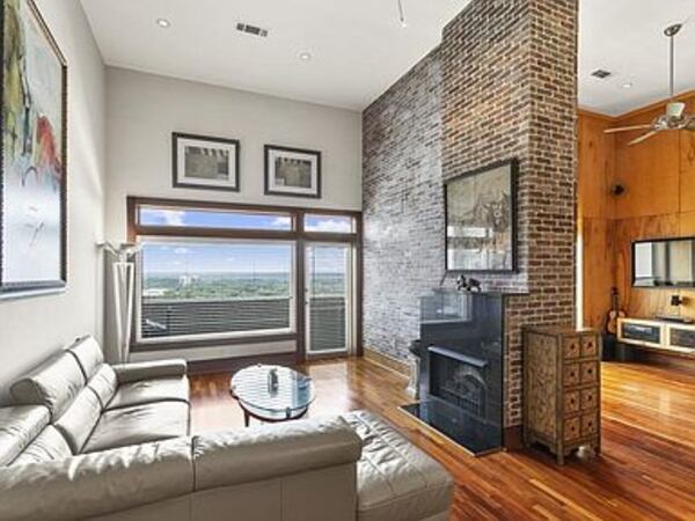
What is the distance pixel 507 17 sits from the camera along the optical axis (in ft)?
11.4

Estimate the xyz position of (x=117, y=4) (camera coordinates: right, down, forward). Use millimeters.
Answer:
(-2255, -2516, 3932)

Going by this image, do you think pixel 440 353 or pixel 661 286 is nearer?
pixel 440 353

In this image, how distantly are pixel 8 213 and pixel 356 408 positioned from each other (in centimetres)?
326

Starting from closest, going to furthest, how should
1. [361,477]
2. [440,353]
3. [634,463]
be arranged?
1. [361,477]
2. [634,463]
3. [440,353]

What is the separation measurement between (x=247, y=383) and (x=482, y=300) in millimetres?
2109

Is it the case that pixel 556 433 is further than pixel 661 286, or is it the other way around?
pixel 661 286

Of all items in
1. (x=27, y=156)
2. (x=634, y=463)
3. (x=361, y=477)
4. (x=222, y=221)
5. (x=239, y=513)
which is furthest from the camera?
(x=222, y=221)

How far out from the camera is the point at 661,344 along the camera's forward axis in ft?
18.7

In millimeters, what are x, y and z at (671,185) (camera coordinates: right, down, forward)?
(4819, -1112, 5969)

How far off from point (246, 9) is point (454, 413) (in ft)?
14.6

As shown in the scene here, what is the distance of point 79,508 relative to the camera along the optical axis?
3.95 ft

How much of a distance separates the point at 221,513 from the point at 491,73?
3.91m

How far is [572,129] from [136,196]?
16.5 ft

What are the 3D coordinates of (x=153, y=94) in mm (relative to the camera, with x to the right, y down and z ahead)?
(-2576, -2207, 5324)

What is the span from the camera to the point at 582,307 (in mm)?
6504

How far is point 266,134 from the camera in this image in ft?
19.4

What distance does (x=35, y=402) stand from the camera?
6.81ft

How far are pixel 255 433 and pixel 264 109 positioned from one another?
531 cm

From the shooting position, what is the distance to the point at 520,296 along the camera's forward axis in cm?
321

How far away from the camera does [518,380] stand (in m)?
3.25

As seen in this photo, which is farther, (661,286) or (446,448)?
(661,286)

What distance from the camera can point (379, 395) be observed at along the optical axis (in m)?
4.49
